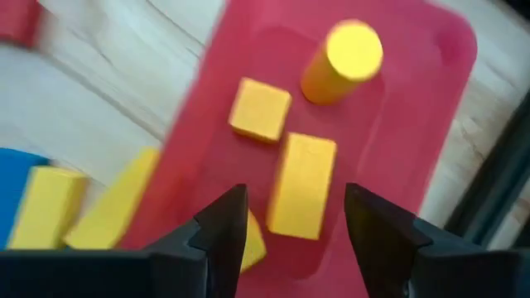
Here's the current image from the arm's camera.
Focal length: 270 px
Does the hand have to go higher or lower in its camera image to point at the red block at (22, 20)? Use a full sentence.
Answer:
In the wrist camera frame, the gripper points at the red block at (22, 20) by going up.
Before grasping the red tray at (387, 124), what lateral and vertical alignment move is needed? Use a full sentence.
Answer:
The planar move that aligns the end effector with the red tray at (387, 124) is 75mm right and 5mm up.
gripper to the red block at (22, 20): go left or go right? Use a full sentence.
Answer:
From the hand's current position, the red block at (22, 20) is to the left.
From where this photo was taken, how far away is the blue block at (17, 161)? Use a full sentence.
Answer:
The range from the camera to the blue block at (17, 161) is 162mm.
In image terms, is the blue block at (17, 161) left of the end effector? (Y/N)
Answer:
Y
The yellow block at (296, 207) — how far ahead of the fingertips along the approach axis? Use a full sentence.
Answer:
Only counting the approach direction, the yellow block at (296, 207) is forward of the fingertip plane by 36mm.
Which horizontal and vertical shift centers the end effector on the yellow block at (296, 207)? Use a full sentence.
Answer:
Pointing the fingers straight at the yellow block at (296, 207) calls for a shift of 5mm right and 28mm down.
